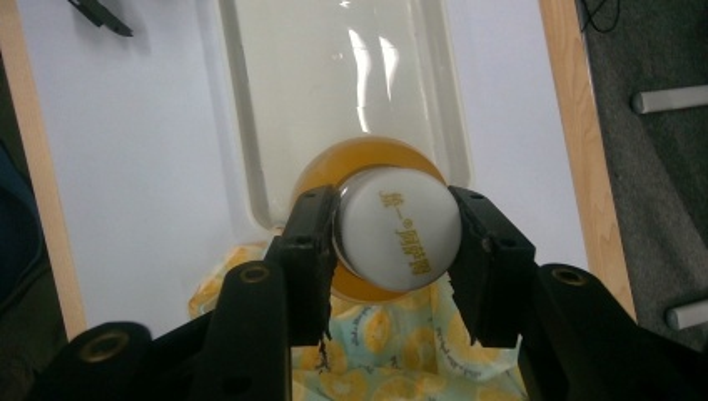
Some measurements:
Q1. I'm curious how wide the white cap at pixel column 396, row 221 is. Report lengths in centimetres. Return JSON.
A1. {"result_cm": 3.2}

